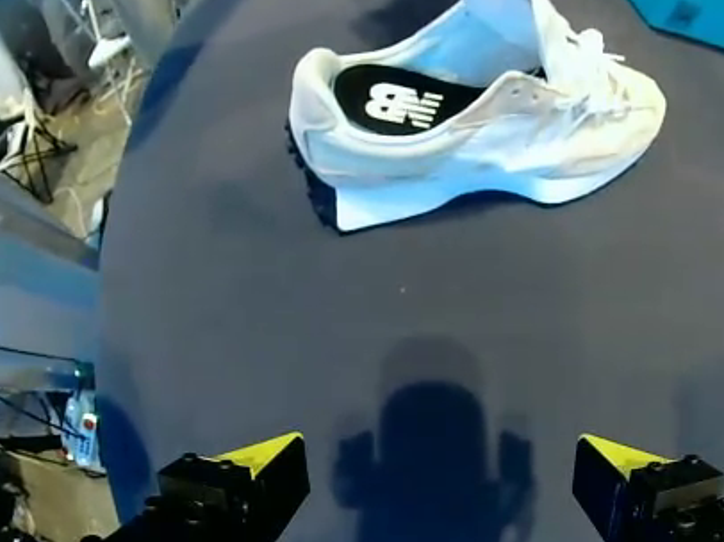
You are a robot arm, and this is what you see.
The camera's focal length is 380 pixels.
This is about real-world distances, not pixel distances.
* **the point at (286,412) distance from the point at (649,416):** 26.4 cm
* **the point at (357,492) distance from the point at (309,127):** 23.1 cm
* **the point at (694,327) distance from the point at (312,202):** 31.9 cm
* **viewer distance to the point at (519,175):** 22.3 cm
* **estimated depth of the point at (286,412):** 24.7 cm
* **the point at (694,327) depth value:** 20.3 cm
